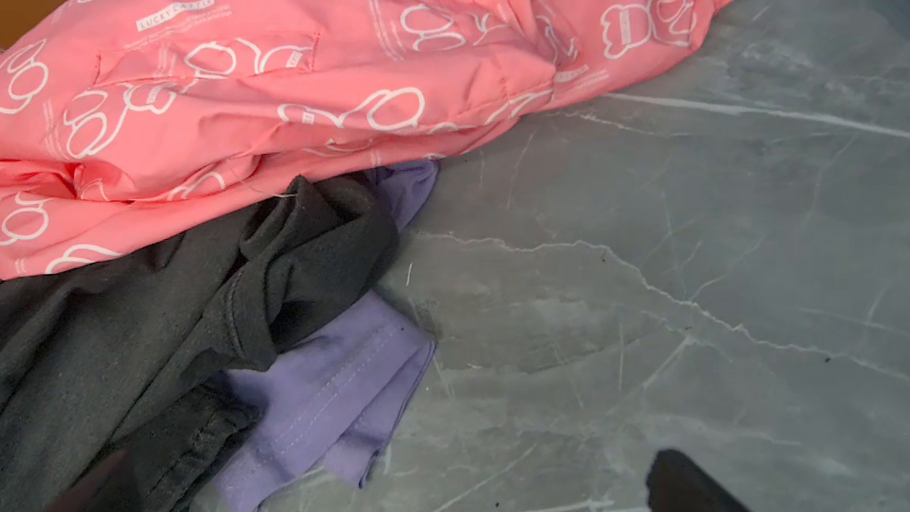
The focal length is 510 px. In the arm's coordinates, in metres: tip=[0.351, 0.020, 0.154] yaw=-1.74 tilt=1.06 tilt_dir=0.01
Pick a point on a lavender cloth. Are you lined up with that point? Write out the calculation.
Lavender cloth: pixel (333, 393)
Going straight down, the gripper lands at: (496, 507)
Offset right in the picture ≈ -0.072 m
Offset up in the picture ≈ 0.046 m
Picture right, in the arm's axes = (cos(yaw), sin(yaw)) = (cos(-1.74), sin(-1.74)) = (-0.168, -0.986)
Picture up, in the arm's axes = (-sin(yaw), cos(yaw)) = (0.986, -0.168)
Move = offset right · picture right + offset up · picture up = -0.072 · (-0.168, -0.986) + 0.046 · (0.986, -0.168) = (0.057, 0.063) m
New position = tip + move = (0.351, 0.020) + (0.057, 0.063) = (0.408, 0.083) m
Length of the move = √(0.057² + 0.063²) = 0.085 m
Lined up (within 0.02 m)? 0.085 ≥ 0.02, so no
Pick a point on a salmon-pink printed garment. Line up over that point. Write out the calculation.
Salmon-pink printed garment: pixel (323, 39)
Going straight down, the gripper lands at: (496, 507)
Offset right in the picture ≈ -0.047 m
Offset up in the picture ≈ 0.174 m
Picture right, in the arm's axes = (cos(yaw), sin(yaw)) = (cos(-1.74), sin(-1.74)) = (-0.168, -0.986)
Picture up, in the arm's axes = (-sin(yaw), cos(yaw)) = (0.986, -0.168)
Move = offset right · picture right + offset up · picture up = -0.047 · (-0.168, -0.986) + 0.174 · (0.986, -0.168) = (0.179, 0.017) m
New position = tip + move = (0.351, 0.020) + (0.179, 0.017) = (0.530, 0.037) m
Length of the move = √(0.179² + 0.017²) = 0.180 m
Lined up to begin with (within 0.02 m)? 0.180 ≥ 0.02, so no
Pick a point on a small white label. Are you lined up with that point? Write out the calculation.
Small white label: pixel (171, 11)
Going straight down, the gripper lands at: (496, 507)
Offset right in the picture ≈ -0.121 m
Offset up in the picture ≈ 0.195 m
Picture right, in the arm's axes = (cos(yaw), sin(yaw)) = (cos(-1.74), sin(-1.74)) = (-0.168, -0.986)
Picture up, in the arm's axes = (-sin(yaw), cos(yaw)) = (0.986, -0.168)
Move = offset right · picture right + offset up · picture up = -0.121 · (-0.168, -0.986) + 0.195 · (0.986, -0.168) = (0.213, 0.087) m
New position = tip + move = (0.351, 0.020) + (0.213, 0.087) = (0.564, 0.107) m
Length of the move = √(0.213² + 0.087²) = 0.230 m
Lined up (within 0.02 m)? 0.230 ≥ 0.02, so no
